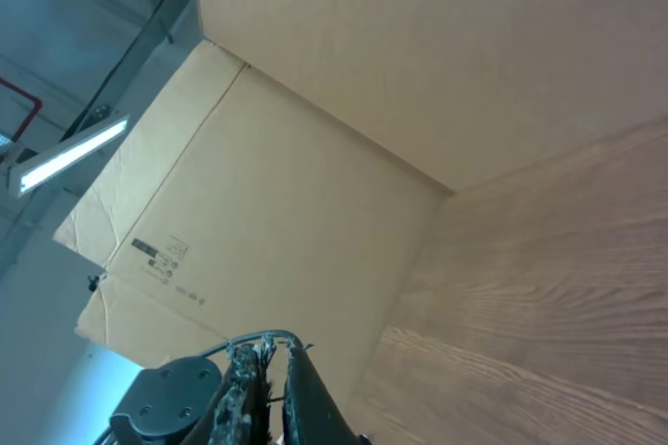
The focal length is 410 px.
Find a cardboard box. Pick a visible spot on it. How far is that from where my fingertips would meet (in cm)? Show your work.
Where the fingertips would meet: pixel (282, 365), depth ≈ 9.5 cm
Cardboard box: pixel (249, 217), depth ≈ 108.0 cm
Forward = object depth − fingertip depth = 108.0 − 9.5 = 98.5 cm
Right of the fingertips ≈ -8.9 cm
Down from the fingertips ≈ -2.7 cm
Total distance = √(forward² + right² + down²) = √(98.5² + (-8.9)² + (-2.7)²) = 98.9 cm
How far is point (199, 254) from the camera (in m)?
1.047
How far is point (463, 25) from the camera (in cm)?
59.7
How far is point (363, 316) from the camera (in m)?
1.062
